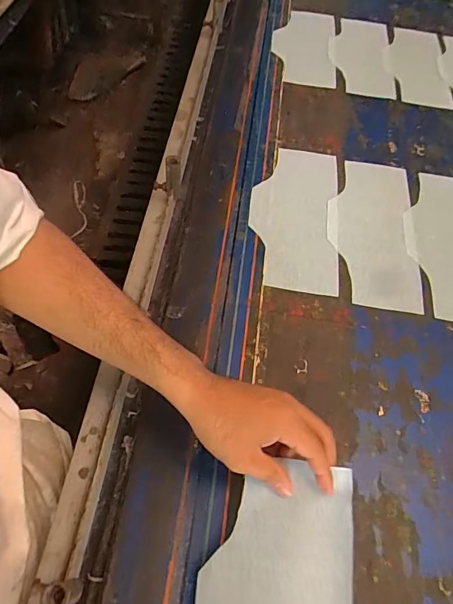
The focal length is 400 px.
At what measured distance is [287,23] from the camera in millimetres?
902

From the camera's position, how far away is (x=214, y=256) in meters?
0.59

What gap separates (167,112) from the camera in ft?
6.96

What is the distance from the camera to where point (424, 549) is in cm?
41.2

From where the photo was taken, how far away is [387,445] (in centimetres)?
46.0

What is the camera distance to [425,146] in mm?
722

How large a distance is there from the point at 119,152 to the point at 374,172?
164.9 cm

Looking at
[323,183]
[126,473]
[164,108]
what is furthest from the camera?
[164,108]

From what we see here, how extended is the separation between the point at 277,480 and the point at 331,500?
51mm

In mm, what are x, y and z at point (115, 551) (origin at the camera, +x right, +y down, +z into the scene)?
(-115, 258, 416)

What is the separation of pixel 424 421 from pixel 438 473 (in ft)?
0.19

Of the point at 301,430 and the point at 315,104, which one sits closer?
the point at 301,430

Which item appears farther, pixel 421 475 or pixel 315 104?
pixel 315 104

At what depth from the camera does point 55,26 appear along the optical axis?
2.19m

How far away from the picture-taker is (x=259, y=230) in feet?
1.98

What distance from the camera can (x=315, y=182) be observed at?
660 mm

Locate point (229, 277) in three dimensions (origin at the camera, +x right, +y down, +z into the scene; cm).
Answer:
(0.4, -3.4, 56.4)

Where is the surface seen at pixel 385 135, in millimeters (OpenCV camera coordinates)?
(285, -298, 720)

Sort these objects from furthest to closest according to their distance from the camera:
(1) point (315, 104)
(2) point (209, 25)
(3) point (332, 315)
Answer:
1. (2) point (209, 25)
2. (1) point (315, 104)
3. (3) point (332, 315)

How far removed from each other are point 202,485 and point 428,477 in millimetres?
249

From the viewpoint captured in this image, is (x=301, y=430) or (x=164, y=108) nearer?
(x=301, y=430)

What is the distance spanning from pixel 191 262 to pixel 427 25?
0.87 m

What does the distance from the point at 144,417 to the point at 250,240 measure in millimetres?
287
